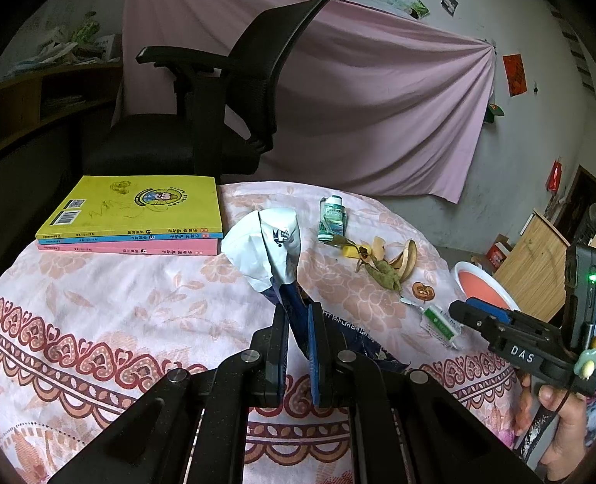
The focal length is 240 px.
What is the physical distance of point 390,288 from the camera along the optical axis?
21.7 centimetres

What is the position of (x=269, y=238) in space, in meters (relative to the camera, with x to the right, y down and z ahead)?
(-0.013, -0.002, 0.102)

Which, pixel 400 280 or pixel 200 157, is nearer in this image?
pixel 400 280

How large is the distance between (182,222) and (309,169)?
2.977ft

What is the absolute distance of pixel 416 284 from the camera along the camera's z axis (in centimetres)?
24.5

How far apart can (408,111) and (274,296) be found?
1.193 metres

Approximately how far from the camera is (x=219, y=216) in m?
0.217

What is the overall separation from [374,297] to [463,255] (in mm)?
2012

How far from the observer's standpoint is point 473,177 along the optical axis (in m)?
1.288

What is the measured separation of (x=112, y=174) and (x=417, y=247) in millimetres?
536

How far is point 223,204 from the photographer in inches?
10.16

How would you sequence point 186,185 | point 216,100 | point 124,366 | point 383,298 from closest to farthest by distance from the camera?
1. point 124,366
2. point 383,298
3. point 186,185
4. point 216,100

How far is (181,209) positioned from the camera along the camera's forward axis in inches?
8.38

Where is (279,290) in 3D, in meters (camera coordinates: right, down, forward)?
(-0.009, 0.022, 0.106)

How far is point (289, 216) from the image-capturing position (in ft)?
0.342

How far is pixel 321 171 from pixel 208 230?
3.042 ft

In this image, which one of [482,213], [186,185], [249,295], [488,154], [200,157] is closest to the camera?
[249,295]

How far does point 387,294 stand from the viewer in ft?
0.699

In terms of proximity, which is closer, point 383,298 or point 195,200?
point 383,298

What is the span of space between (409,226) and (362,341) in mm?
264

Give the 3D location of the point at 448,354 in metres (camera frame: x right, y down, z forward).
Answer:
(0.133, 0.098, 0.160)

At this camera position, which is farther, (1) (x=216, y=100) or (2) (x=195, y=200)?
(1) (x=216, y=100)

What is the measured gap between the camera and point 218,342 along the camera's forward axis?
0.422 feet
